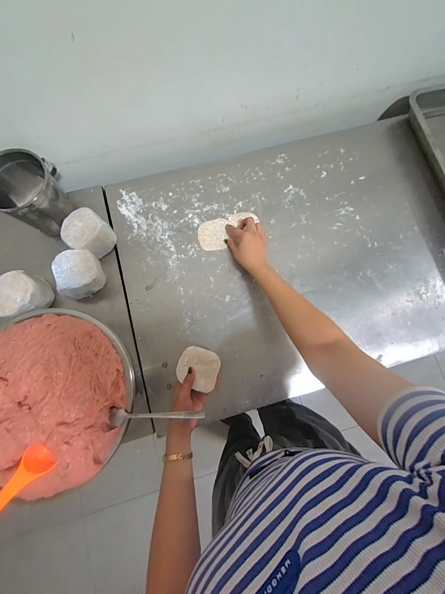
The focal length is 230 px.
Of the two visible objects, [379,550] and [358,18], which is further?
[358,18]

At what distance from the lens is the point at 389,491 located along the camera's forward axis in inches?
6.92

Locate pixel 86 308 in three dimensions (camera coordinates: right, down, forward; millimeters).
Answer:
(-305, 27, 525)

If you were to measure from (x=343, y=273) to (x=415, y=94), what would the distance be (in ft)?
1.69

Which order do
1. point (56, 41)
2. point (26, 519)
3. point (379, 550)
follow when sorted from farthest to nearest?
1. point (26, 519)
2. point (56, 41)
3. point (379, 550)

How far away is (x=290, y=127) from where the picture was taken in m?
0.63

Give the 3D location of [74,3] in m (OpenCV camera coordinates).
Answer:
(-0.230, -0.455, 0.365)

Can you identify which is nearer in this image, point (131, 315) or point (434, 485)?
point (434, 485)

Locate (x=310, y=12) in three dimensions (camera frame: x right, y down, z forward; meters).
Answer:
(0.158, -0.513, 0.424)

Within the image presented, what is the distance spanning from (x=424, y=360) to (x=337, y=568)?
5.032 ft

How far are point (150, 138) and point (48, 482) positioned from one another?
0.68 meters

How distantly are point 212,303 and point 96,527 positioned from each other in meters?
1.38

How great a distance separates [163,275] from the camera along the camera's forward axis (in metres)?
0.55

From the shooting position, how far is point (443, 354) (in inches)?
50.64

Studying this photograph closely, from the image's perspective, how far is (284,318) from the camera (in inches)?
16.23

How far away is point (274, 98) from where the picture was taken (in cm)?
54.7

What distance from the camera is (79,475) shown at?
33.4 centimetres

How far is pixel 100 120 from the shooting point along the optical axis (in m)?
0.49

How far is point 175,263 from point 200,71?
0.40m

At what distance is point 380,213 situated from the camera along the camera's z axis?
0.58 meters

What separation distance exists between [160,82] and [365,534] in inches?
28.58

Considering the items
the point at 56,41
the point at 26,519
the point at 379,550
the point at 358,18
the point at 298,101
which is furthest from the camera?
the point at 26,519
